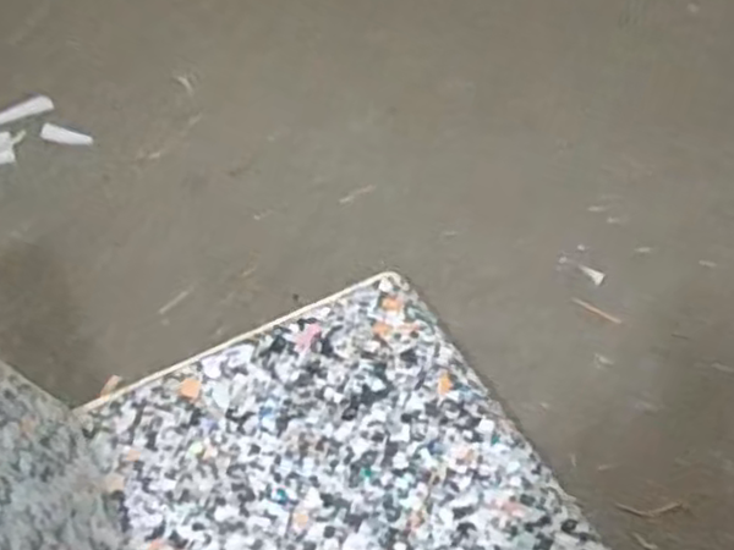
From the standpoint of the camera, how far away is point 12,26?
188.4 cm

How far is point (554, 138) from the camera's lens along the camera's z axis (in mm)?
1485

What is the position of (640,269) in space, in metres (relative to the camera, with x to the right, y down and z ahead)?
(0.423, -0.005, 1.262)

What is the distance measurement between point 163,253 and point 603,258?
0.69 metres

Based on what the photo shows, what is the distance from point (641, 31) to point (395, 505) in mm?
1221

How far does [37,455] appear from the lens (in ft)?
2.75

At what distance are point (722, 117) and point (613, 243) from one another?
0.39m

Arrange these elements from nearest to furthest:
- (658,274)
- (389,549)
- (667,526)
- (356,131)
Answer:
(389,549) → (667,526) → (658,274) → (356,131)

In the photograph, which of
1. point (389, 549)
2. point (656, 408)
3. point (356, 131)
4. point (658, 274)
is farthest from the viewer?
point (356, 131)

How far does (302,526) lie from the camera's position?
885 mm

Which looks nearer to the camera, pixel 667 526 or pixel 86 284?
pixel 667 526

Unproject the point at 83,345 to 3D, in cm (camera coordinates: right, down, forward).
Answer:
(-40.8, 10.8, 122.3)

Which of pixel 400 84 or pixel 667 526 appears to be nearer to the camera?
pixel 667 526

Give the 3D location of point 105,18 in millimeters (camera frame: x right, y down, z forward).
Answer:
(-564, -543, 1959)

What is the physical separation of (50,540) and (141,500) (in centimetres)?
19.5

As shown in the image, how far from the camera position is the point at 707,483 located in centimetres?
100.3

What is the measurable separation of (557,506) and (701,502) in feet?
0.79

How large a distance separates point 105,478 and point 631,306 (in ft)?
2.53

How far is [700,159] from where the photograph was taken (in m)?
1.41

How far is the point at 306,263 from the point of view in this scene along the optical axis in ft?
4.22

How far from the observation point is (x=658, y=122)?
148.5 centimetres

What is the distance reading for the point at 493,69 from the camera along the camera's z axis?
5.548 feet
